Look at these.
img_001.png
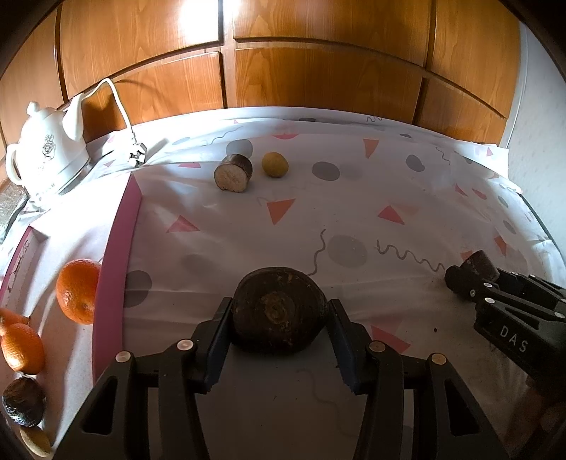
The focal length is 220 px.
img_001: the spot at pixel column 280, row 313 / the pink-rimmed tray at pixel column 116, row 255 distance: 114 millimetres.
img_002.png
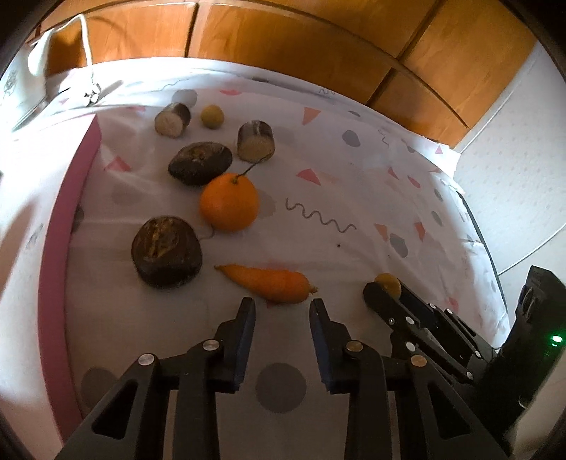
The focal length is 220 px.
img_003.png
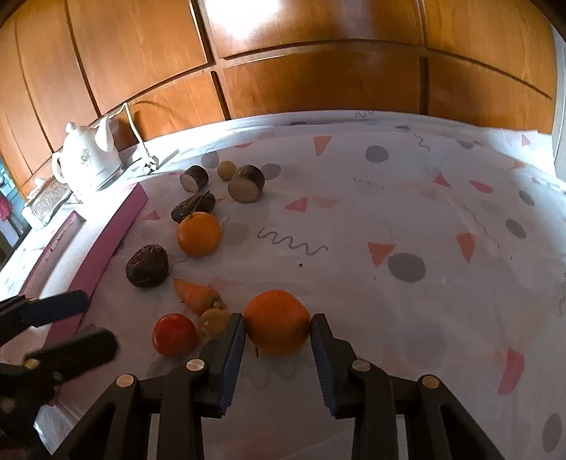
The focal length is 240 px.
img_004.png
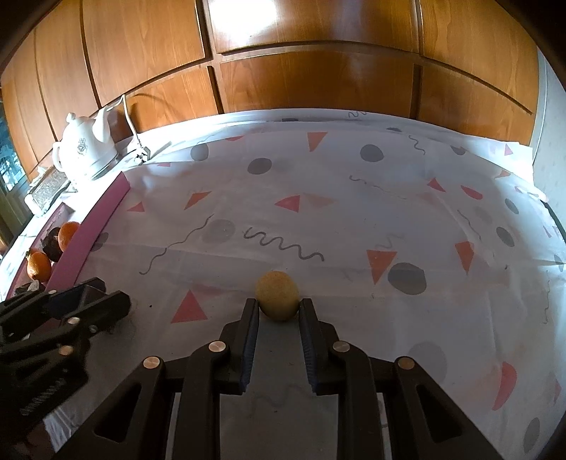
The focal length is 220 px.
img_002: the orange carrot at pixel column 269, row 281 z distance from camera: 130 millimetres.
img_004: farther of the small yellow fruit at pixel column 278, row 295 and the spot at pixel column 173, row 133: The spot at pixel column 173, row 133.
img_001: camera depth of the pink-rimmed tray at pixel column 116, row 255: 115 millimetres.
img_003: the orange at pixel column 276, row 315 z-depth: 112 millimetres.
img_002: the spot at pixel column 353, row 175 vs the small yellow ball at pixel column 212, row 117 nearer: The small yellow ball at pixel column 212, row 117.
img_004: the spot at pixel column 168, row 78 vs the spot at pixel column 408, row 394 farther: The spot at pixel column 168, row 78.
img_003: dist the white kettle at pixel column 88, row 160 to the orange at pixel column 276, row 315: 535 millimetres.
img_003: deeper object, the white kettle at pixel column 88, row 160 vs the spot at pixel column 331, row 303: The white kettle at pixel column 88, row 160.
